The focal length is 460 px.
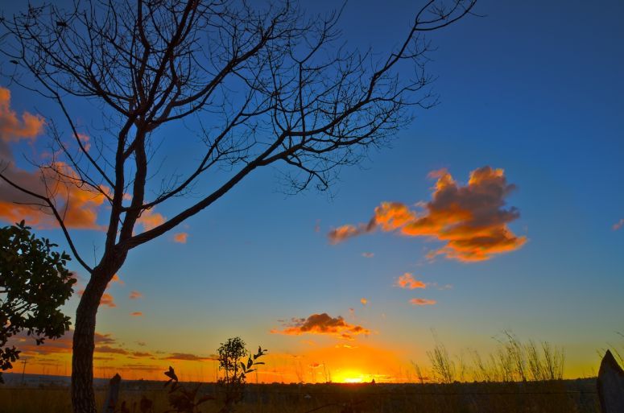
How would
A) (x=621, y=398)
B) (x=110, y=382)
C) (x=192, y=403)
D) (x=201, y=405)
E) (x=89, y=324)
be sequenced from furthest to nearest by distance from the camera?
(x=201, y=405) > (x=110, y=382) > (x=89, y=324) > (x=621, y=398) > (x=192, y=403)

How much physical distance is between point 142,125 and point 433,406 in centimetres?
661

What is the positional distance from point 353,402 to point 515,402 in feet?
21.1

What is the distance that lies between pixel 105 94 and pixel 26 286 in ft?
12.3

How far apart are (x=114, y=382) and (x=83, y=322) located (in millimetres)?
1684

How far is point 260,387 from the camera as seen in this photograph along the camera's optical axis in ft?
53.2

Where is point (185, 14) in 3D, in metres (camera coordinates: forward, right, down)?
(4.76, -1.32, -2.00)

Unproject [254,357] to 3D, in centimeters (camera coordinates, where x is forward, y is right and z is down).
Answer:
(275, -34, 91)

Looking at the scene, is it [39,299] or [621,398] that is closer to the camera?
[621,398]

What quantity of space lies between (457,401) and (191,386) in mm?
14338

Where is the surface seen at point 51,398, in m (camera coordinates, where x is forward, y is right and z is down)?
(10.28, -5.87, 4.34)

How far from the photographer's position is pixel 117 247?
5332 mm

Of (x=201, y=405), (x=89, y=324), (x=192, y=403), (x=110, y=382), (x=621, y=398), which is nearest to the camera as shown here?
(x=192, y=403)

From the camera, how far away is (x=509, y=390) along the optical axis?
7691 mm

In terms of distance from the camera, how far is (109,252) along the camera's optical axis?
534 cm

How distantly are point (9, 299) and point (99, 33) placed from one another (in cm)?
436

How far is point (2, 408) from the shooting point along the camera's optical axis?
31.0 feet

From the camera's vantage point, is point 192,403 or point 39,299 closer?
point 192,403

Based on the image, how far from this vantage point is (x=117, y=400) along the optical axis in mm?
6676

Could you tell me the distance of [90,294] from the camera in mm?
5230

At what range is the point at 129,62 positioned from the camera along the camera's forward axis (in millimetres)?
5906

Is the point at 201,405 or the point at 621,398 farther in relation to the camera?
the point at 201,405

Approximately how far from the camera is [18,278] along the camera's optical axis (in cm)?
705
